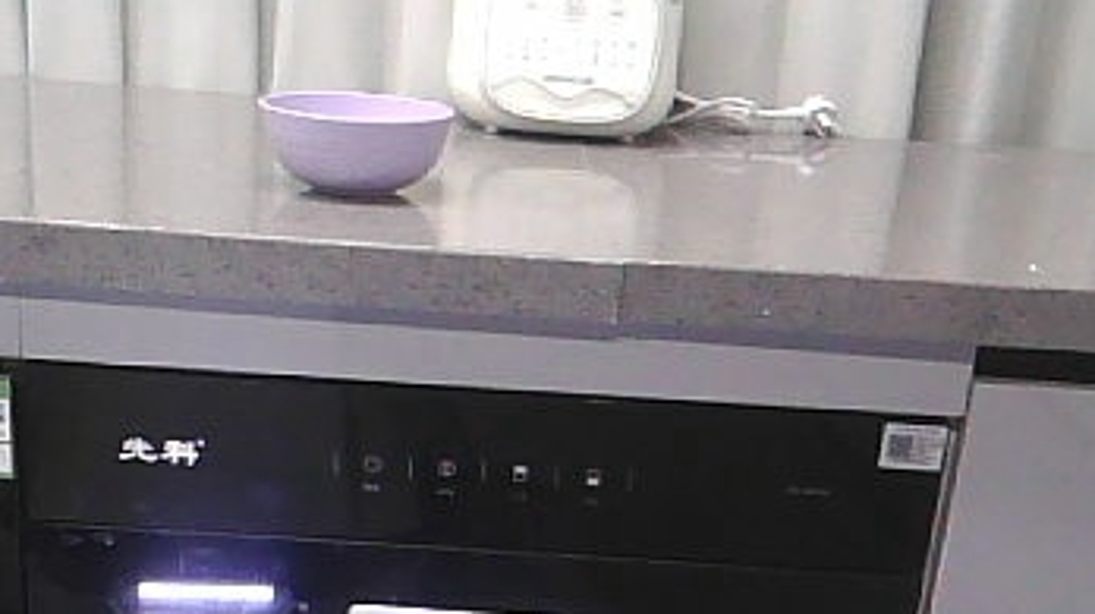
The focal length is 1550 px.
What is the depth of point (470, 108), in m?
1.365
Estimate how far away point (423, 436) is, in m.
0.980
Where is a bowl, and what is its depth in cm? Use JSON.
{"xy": [341, 140], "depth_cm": 100.3}
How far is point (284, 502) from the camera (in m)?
0.994
